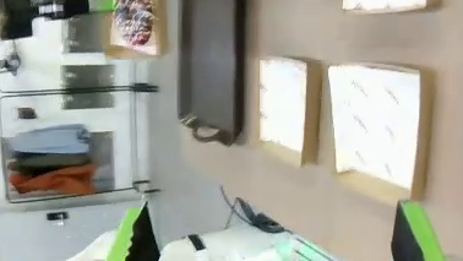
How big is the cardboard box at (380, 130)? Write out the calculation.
Physical span: about 14.8 cm
Edges: (380, 66), (380, 200)
Span in pixels = 200 - 66 = 134 px
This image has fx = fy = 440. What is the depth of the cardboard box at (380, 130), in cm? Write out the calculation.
Distance from the camera = focal length * physical span / span in pixels = 440 * 14.8 / 134 = 48.6 cm
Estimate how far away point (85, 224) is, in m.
3.85
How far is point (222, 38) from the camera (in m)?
0.83
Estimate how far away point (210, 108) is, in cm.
89.3
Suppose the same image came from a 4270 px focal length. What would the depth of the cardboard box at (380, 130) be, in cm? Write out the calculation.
Distance from the camera = focal length * physical span / span in pixels = 4270 * 14.8 / 134 = 471.6 cm
